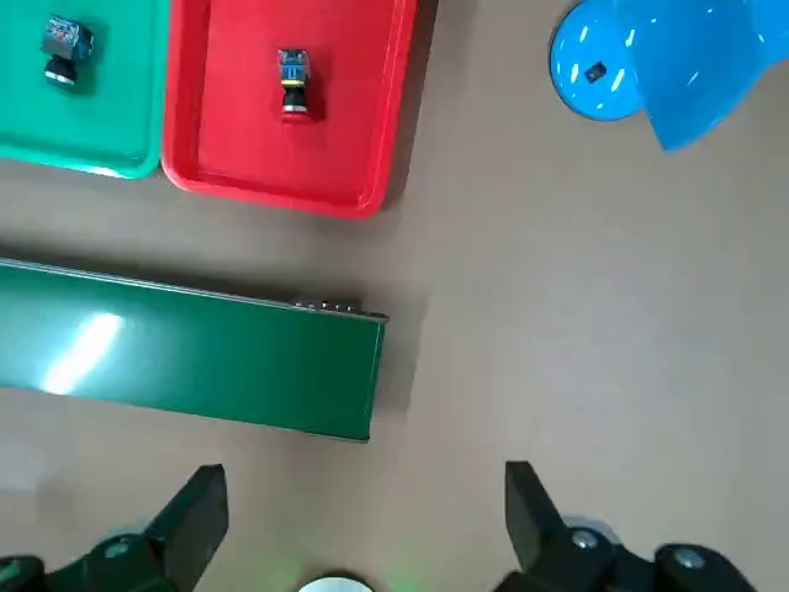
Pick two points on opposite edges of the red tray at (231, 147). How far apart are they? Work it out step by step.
Real size ≈ 26.1 cm
Edges: (167, 94), (399, 109)
Size in the image = sqrt((399 - 167)^2 + (109 - 94)^2) = 232 px
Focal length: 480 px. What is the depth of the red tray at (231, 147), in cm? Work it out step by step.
Depth = focal length * real size / size in the image = 480 * 26.1 / 232 = 54.0 cm
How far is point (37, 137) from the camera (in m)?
0.57
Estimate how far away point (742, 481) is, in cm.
67.7
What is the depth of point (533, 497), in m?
0.12
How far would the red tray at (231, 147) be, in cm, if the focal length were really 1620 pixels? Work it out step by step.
Depth = focal length * real size / size in the image = 1620 * 26.1 / 232 = 182.2 cm
